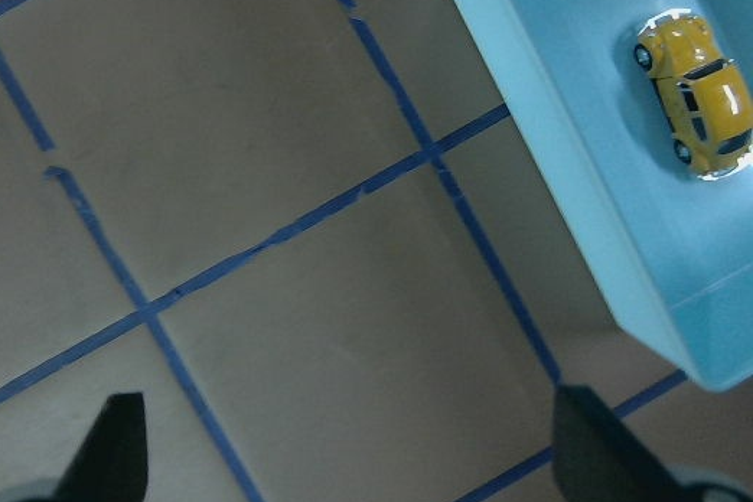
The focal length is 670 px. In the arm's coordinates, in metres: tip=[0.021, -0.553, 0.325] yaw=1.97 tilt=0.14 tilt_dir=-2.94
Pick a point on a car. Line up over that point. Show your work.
Car: at (703, 94)
Where the gripper would land: (301, 264)
Gap right in the picture ≈ 0.273 m
Gap up in the picture ≈ 0.115 m
Picture right, in the arm's axes = (cos(yaw), sin(yaw)) = (cos(1.97), sin(1.97)) = (-0.389, 0.921)
Picture up, in the arm's axes = (-sin(yaw), cos(yaw)) = (-0.921, -0.389)
Move = gap right · picture right + gap up · picture up = 0.273 · (-0.389, 0.921) + 0.115 · (-0.921, -0.389) = (-0.212, 0.207) m
Goal = tip + move = (0.021, -0.553) + (-0.212, 0.207) = (-0.191, -0.346) m
Distance to move = √((-0.212)² + 0.207²) = 0.296 m
Lined up already (within 0.02 m)? 0.296 ≥ 0.02, so no
